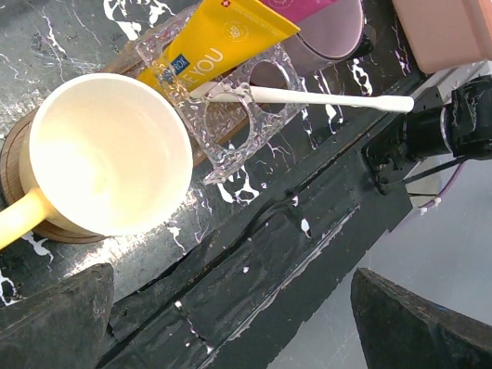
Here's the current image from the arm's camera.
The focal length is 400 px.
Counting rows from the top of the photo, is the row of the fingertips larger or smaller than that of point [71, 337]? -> The row number is smaller for the fingertips.
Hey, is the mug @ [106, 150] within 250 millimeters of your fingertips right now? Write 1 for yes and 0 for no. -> 1
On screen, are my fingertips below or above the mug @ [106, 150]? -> In the image, the fingertips are below the mug @ [106, 150].
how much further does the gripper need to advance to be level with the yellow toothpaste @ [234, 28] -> That'd be 12.4 centimeters.
